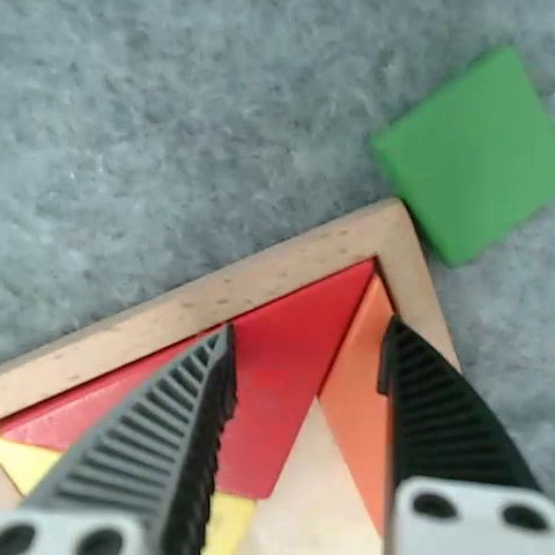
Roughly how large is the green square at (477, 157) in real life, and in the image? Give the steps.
Real size ≈ 3.6 cm
Endpoints: (432, 95), (523, 220)
Apparent size = √((523 − 432)² + (220 − 95)²) = 155 px
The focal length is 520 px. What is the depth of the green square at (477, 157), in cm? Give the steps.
Depth = focal length × real size ÷ apparent size = 520 × 3.6 ÷ 155 = 12.1 cm
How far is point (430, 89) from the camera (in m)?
0.119
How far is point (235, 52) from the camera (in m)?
0.111
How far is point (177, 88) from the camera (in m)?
0.111
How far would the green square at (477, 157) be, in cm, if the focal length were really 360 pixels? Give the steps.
Depth = focal length × real size ÷ apparent size = 360 × 3.6 ÷ 155 = 8.4 cm
